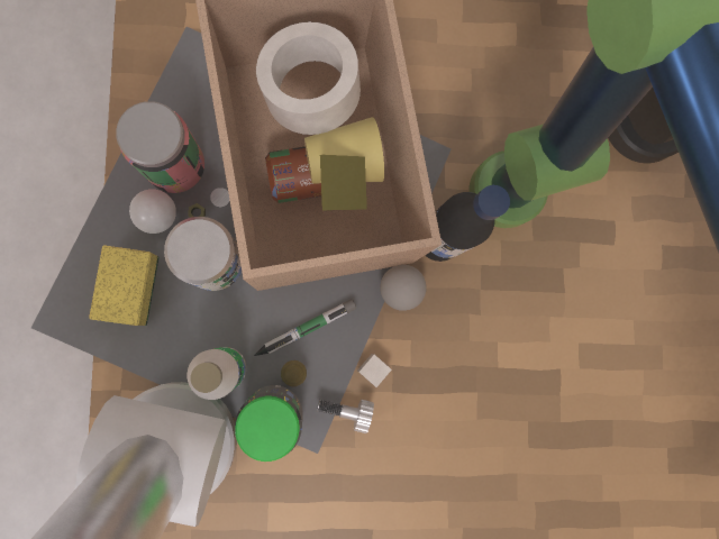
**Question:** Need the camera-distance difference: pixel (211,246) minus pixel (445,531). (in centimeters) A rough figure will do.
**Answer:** -10 centimeters

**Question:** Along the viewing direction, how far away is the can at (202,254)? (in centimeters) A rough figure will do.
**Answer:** 64 centimeters

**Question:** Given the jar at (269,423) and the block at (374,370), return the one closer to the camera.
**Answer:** the jar

